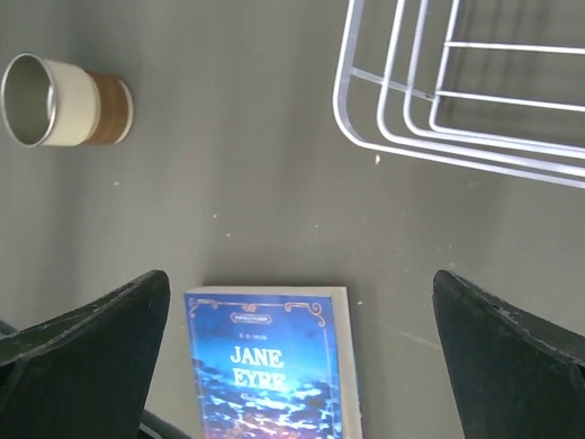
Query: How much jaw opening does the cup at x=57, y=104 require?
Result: about 72 mm
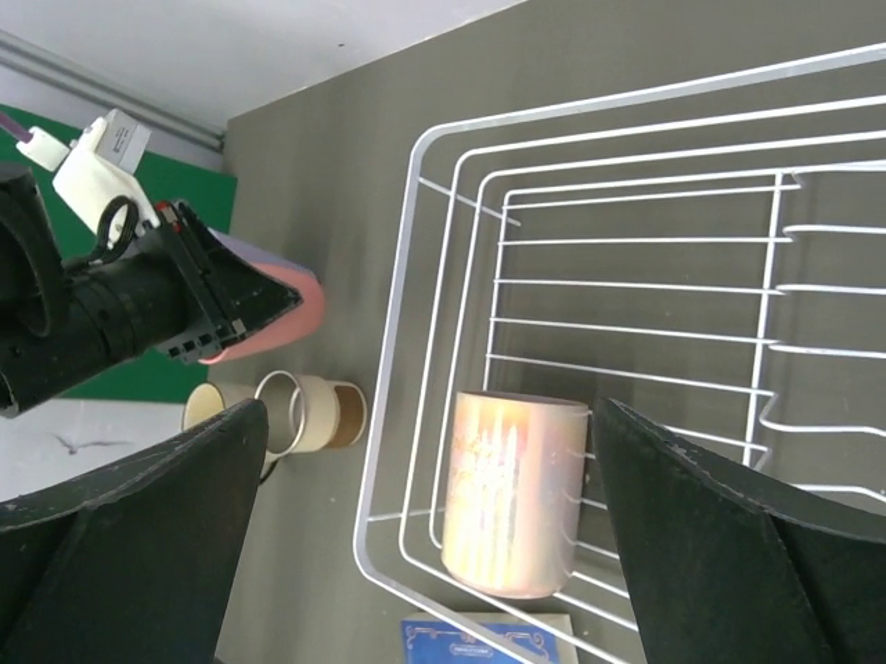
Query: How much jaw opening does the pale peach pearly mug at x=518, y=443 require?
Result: about 82 mm
